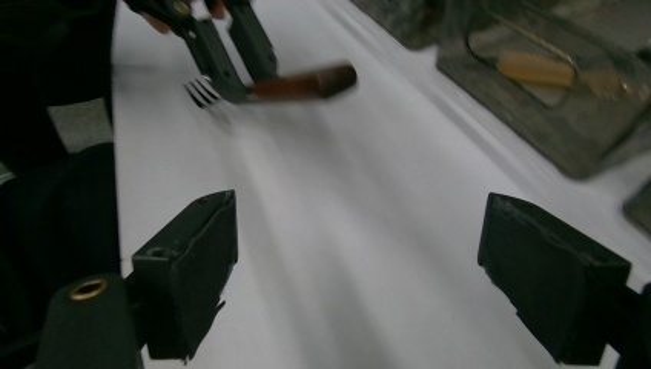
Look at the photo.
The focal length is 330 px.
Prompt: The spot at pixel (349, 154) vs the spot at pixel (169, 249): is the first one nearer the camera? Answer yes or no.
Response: No.

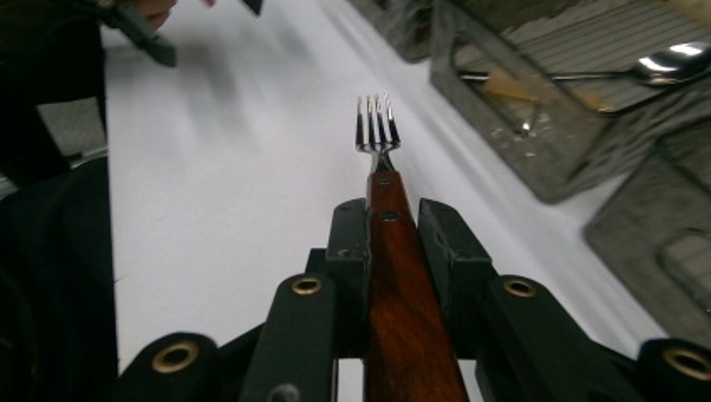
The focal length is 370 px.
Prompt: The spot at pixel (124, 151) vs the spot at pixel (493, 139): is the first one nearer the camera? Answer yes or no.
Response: No.

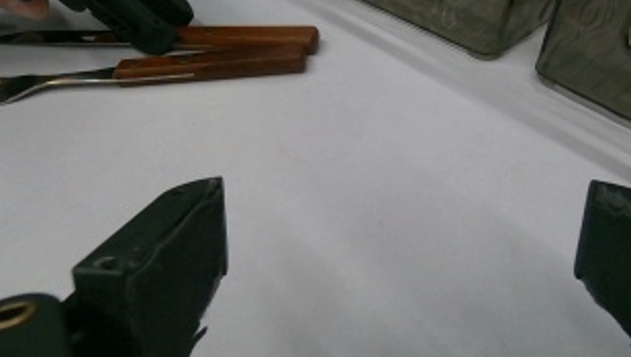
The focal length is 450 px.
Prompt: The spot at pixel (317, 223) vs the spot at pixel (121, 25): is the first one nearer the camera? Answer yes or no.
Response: Yes.

